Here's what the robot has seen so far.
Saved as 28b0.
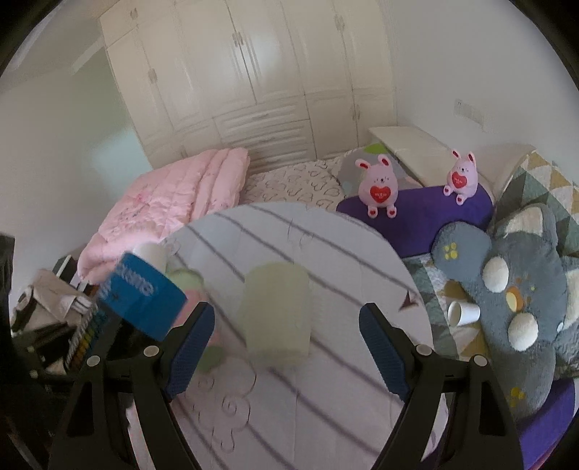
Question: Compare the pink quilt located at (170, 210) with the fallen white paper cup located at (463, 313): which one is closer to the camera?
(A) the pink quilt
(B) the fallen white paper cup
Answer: B

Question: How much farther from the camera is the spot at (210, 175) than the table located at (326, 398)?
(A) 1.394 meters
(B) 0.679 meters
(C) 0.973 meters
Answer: C

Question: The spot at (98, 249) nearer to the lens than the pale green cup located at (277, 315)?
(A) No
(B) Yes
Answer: A

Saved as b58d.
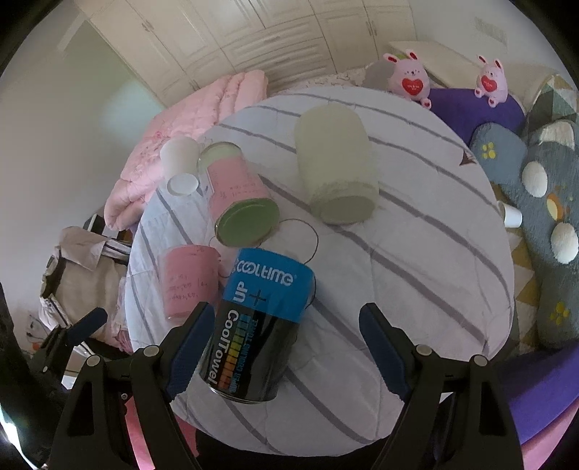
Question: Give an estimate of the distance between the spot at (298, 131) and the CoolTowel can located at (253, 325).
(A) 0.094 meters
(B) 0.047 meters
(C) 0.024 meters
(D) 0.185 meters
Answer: D

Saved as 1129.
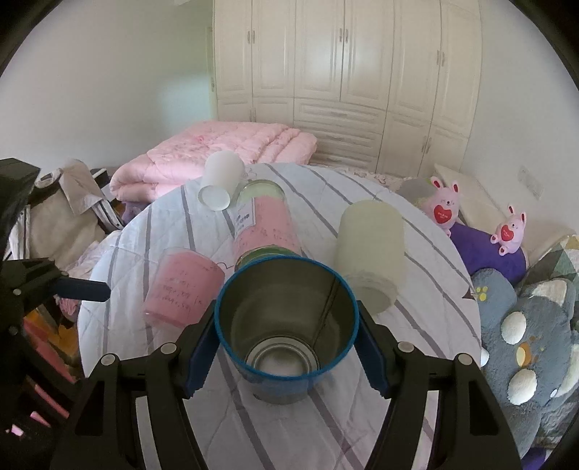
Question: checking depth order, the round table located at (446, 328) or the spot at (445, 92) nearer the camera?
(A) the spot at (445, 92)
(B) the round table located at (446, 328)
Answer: B

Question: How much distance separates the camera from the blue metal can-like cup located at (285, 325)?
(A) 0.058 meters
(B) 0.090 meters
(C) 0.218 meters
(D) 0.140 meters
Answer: D

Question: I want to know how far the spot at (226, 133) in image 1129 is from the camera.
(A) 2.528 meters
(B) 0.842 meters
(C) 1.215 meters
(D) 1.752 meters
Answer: C

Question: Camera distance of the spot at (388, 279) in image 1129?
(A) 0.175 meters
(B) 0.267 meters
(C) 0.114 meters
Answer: A

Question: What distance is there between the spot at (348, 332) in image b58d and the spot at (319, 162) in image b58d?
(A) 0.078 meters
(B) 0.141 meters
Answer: B

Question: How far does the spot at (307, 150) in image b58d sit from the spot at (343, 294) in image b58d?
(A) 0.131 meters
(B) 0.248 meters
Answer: A

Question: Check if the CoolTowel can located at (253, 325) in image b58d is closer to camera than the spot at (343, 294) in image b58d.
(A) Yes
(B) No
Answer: A

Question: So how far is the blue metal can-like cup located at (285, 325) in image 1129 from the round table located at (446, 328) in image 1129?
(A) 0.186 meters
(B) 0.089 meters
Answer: A

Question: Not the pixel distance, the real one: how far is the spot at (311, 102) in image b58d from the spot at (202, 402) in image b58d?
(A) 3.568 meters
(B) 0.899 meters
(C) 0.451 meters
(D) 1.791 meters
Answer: C

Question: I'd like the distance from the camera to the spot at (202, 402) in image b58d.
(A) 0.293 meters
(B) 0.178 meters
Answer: B

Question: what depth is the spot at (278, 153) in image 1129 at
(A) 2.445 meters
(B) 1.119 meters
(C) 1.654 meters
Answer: B

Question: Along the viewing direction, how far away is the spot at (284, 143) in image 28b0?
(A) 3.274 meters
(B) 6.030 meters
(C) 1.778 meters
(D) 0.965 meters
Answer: C

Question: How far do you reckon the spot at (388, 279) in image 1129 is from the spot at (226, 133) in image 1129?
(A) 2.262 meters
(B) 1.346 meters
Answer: B

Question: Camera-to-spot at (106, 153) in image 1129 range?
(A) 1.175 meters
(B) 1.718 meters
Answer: B

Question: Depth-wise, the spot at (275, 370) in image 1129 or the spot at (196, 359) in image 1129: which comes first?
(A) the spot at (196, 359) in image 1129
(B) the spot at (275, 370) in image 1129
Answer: A

